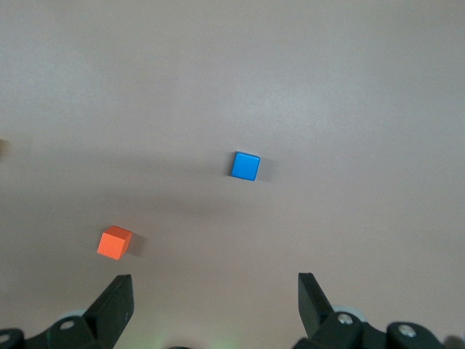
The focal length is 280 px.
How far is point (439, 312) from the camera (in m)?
0.676
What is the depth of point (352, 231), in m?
0.645
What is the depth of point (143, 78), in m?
0.596
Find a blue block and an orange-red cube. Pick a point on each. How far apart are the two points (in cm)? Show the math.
Blue block: at (245, 163), depth ≈ 57.8 cm
Orange-red cube: at (115, 240), depth ≈ 60.4 cm
Difference across the image ≈ 32.6 cm
Depth difference = 60.4 - 57.8 = 2.6 cm
Straight-line distance = √(difference across the image² + depth difference²) = √(32.6² + 2.6²) = 32.7 cm
